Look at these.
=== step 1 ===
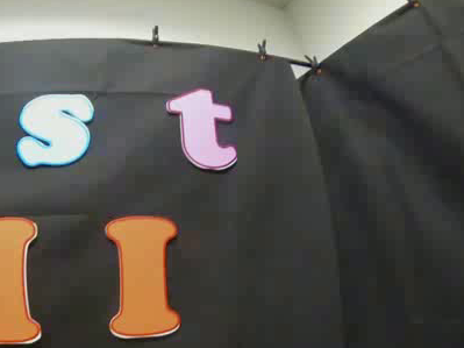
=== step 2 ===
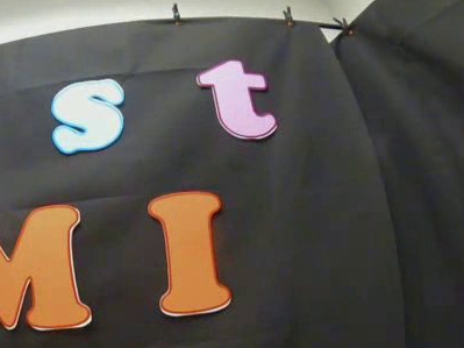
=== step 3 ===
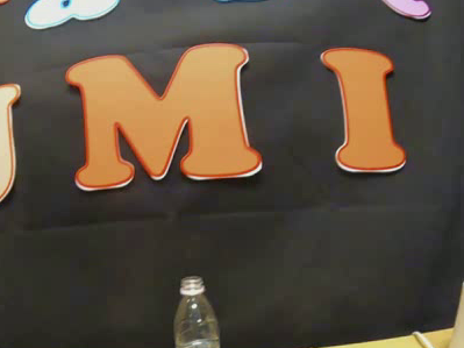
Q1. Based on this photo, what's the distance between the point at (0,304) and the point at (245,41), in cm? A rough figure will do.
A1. 87

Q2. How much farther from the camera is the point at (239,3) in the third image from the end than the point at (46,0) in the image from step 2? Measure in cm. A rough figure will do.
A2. 63

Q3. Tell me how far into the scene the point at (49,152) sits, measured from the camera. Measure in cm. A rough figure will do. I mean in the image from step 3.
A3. 70

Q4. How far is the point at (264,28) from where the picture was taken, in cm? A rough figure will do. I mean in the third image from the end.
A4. 169

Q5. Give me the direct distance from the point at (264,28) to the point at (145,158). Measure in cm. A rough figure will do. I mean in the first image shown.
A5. 117

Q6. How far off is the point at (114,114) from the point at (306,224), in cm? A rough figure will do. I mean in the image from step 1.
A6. 62

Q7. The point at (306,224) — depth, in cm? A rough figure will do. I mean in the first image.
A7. 102

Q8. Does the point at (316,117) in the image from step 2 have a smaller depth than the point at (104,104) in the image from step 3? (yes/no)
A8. No.

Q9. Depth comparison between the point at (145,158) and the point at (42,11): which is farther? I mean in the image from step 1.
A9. point at (42,11)

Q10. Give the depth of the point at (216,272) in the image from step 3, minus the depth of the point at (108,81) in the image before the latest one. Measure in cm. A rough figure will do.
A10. -21

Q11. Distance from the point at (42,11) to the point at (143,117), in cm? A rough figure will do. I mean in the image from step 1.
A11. 69

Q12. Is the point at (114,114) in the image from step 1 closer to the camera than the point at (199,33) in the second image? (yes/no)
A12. Yes.

